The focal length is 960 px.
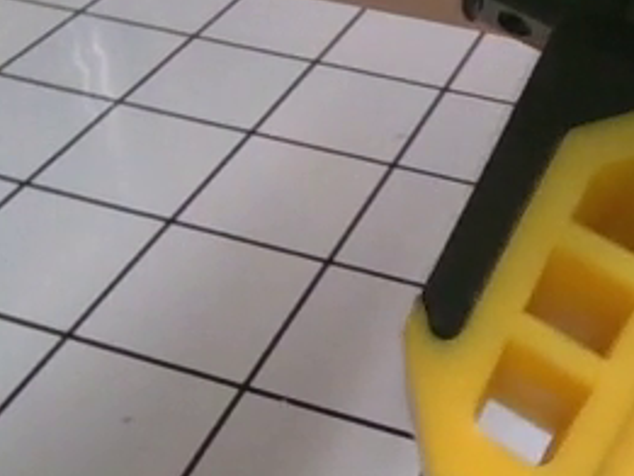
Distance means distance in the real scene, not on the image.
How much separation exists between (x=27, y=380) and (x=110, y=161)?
0.183 metres

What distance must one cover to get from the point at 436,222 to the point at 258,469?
19.8cm

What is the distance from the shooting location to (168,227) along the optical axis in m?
0.578

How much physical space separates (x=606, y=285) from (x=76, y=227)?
1.682ft

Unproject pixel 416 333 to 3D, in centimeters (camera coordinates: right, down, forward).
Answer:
(1.1, 1.0, 10.1)

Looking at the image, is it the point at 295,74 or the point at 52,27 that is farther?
the point at 52,27

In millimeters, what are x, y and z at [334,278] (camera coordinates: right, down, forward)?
(11, 22, 536)

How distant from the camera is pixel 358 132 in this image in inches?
25.45

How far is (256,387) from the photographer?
0.477m

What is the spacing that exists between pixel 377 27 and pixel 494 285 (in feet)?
2.233

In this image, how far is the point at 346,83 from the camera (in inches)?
27.33

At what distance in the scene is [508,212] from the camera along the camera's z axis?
0.099 meters

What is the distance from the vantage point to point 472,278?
0.099 metres

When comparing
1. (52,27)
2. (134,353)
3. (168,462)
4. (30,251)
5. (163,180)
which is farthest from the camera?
(52,27)

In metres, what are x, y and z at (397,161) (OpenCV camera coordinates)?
(0.052, -0.049, 0.620)

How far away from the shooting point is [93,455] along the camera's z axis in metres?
0.453

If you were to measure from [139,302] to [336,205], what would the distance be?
13.0 centimetres

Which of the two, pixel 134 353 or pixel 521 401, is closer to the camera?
pixel 521 401

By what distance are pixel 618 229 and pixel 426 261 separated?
0.438 metres

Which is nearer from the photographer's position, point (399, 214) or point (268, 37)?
point (399, 214)

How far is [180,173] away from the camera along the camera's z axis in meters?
0.618

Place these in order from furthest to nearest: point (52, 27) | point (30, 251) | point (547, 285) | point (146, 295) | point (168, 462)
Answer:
point (52, 27) → point (30, 251) → point (146, 295) → point (168, 462) → point (547, 285)

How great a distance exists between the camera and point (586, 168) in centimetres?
9.7
